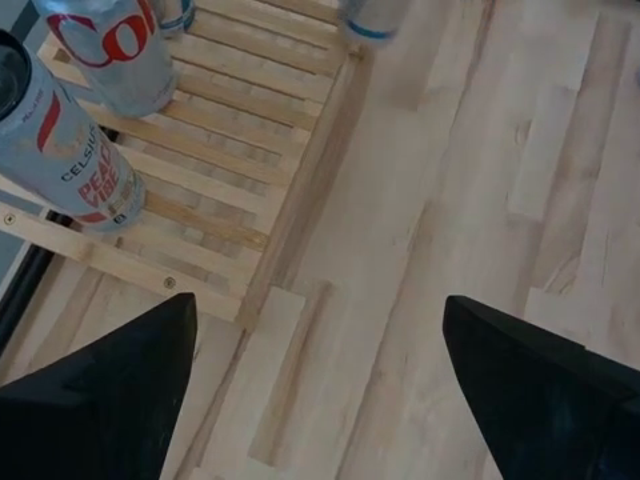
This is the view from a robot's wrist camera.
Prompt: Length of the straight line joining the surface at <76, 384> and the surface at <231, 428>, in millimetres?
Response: About 429 mm, straight-line.

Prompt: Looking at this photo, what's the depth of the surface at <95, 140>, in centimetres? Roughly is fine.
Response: I'd estimate 24 cm.

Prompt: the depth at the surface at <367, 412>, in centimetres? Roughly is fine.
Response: Roughly 46 cm.

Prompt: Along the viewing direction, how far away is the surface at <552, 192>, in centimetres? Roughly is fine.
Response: Around 54 cm.

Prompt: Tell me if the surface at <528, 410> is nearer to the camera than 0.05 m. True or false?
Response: false

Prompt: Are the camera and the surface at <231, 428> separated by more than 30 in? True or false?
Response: false

